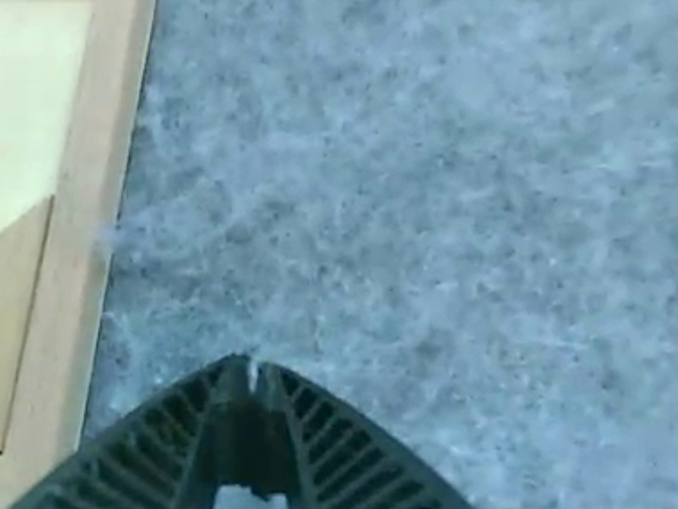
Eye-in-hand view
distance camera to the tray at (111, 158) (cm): 15
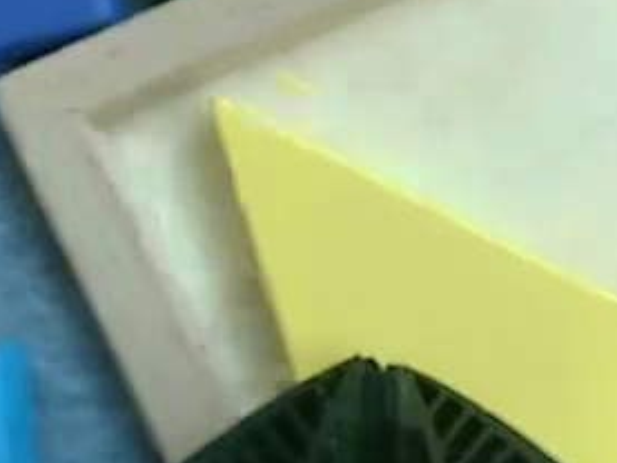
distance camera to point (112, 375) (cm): 13
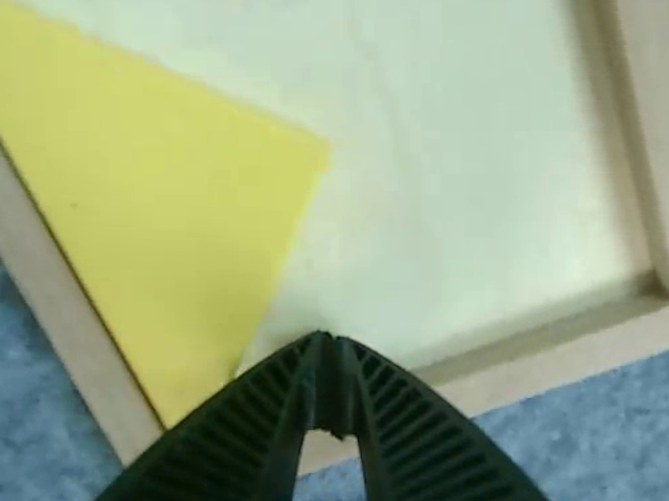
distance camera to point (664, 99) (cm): 10
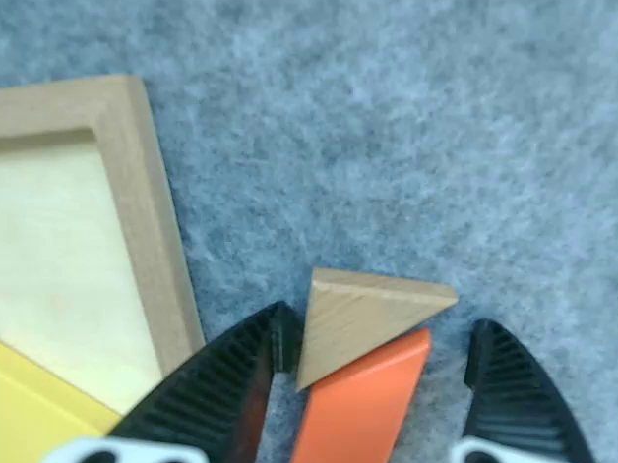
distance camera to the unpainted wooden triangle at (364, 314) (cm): 10
